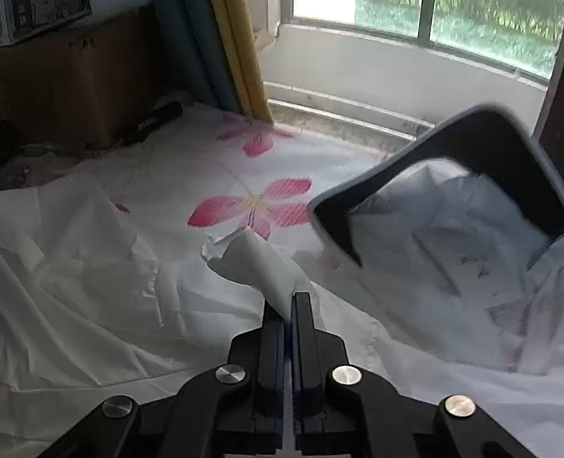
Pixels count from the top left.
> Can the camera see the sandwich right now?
No
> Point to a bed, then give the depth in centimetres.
[544, 420], 15.5 centimeters
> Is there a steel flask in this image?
No
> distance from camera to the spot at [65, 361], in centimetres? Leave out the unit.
18.5
